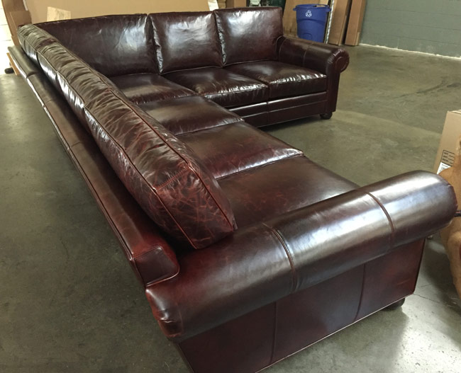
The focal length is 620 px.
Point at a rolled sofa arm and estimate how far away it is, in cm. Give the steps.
Position in the image: (299, 252)
Edges: (154, 311), (450, 188)
Apparent size = sqrt((450 - 154)**2 + (311 - 188)**2) = 321 px
Actual size ~ 106.6 cm
Depth = focal length * actual size / apparent size = 620 * 106.6 / 321 = 205.9 cm
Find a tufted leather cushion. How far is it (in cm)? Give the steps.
Position in the image: (108, 42)
Edges: (37, 24), (154, 52)
Apparent size = sqrt((154 - 37)**2 + (52 - 24)**2) = 120 px
Actual size ~ 82.5 cm
Depth = focal length * actual size / apparent size = 620 * 82.5 / 120 = 426.2 cm
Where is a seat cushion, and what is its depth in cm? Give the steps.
Position in the image: (280, 188)
Edges: (228, 198), (352, 182)
Apparent size = sqrt((352 - 228)**2 + (198 - 182)**2) = 125 px
Actual size ~ 53.1 cm
Depth = focal length * actual size / apparent size = 620 * 53.1 / 125 = 263.4 cm
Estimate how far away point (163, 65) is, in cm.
447.3
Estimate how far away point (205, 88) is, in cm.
405.8
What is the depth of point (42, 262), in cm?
300.8
